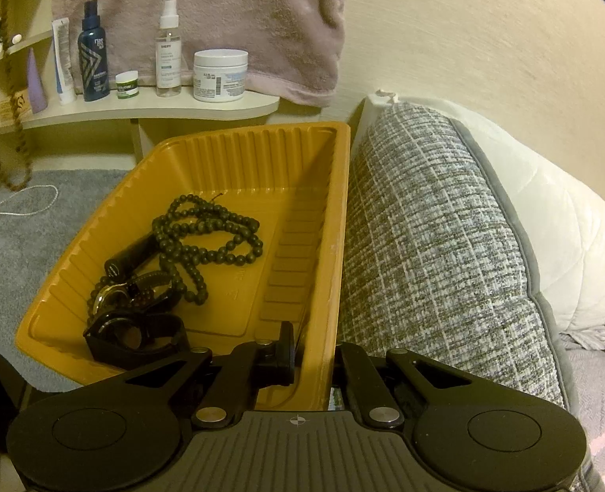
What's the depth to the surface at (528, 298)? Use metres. ~0.139 metres
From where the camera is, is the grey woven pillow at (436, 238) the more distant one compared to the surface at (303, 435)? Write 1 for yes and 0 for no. 1
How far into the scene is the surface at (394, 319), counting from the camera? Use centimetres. ~17.2 centimetres
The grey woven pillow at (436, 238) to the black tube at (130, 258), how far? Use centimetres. ~21.8 centimetres
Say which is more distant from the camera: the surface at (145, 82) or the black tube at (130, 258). the surface at (145, 82)
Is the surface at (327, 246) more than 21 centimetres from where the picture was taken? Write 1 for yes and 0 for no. 0
